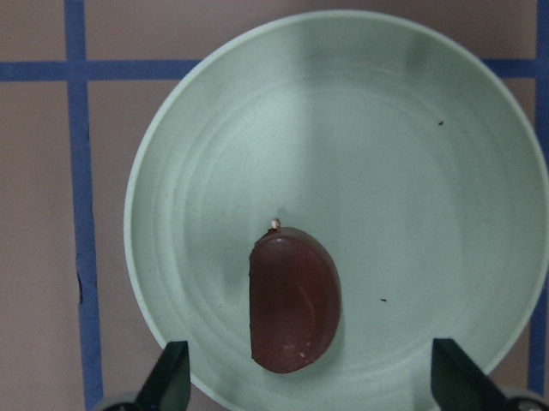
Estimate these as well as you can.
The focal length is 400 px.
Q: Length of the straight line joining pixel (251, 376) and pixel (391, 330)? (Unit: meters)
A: 0.077 m.
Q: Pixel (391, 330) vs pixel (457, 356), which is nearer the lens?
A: Pixel (457, 356).
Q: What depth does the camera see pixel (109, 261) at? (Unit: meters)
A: 0.204 m.
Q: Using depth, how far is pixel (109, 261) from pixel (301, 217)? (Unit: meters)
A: 0.101 m.
